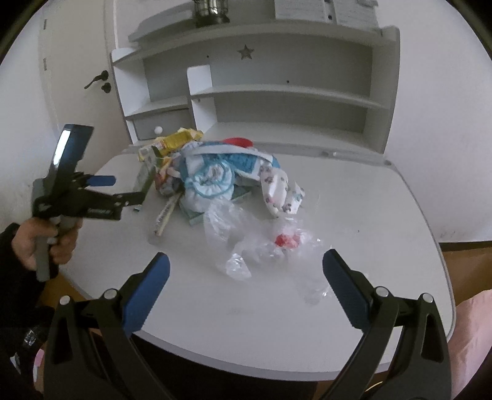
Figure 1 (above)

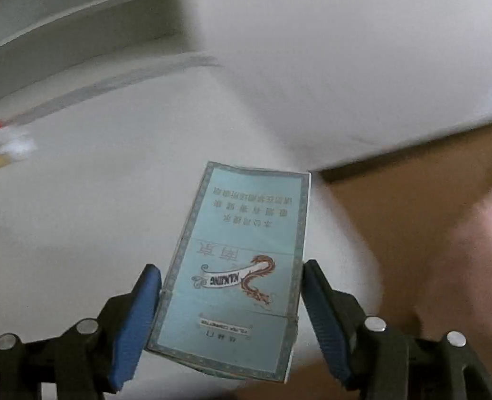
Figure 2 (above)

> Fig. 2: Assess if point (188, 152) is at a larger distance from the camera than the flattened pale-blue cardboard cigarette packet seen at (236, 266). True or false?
true
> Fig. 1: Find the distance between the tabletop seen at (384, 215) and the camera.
Looks like 235 mm.
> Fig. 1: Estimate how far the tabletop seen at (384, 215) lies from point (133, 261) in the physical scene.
~369 mm
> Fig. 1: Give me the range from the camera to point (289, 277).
The camera is 187 mm from point (289, 277).
